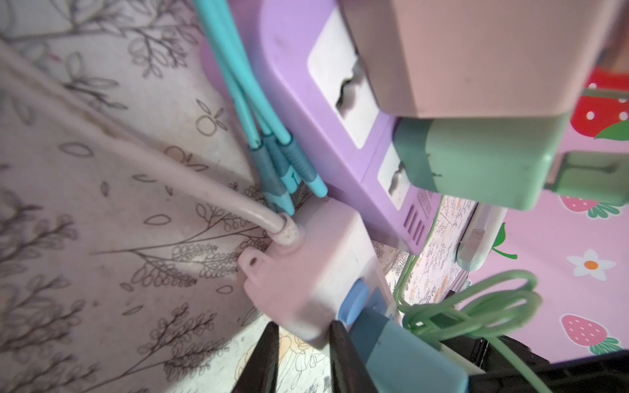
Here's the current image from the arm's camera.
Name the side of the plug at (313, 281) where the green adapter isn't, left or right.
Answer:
left
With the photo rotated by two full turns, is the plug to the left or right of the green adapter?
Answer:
left
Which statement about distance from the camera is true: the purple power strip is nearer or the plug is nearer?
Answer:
the purple power strip is nearer
